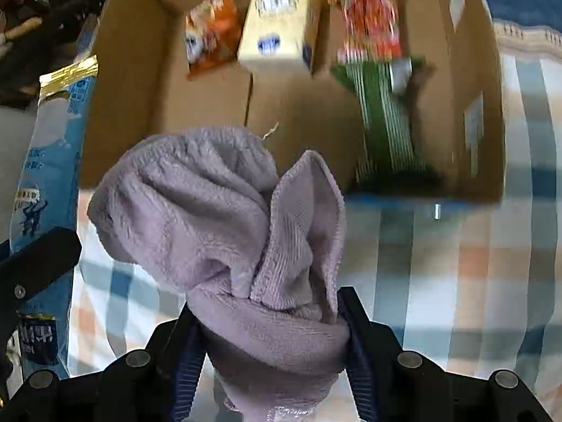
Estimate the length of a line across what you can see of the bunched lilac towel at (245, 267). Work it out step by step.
Physical size ≈ 5.9 cm
Edges: (190, 309), (341, 195)
Apparent size = √((341 − 190)² + (309 − 195)²) = 189 px
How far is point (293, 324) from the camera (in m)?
0.09
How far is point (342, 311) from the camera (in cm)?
10.3
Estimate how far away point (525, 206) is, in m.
0.24
